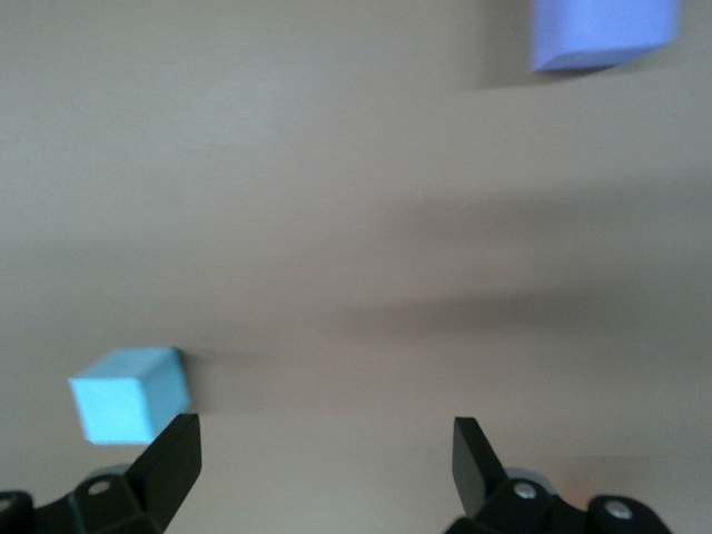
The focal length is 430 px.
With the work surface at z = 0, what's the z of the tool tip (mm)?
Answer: The drop is 205 mm.
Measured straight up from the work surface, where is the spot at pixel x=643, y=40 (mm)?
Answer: Its height is 58 mm.
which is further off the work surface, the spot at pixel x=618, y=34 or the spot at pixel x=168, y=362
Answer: It's the spot at pixel x=618, y=34.
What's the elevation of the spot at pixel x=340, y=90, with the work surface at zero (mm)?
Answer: It's 0 mm up.
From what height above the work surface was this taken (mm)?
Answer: It's 344 mm up.
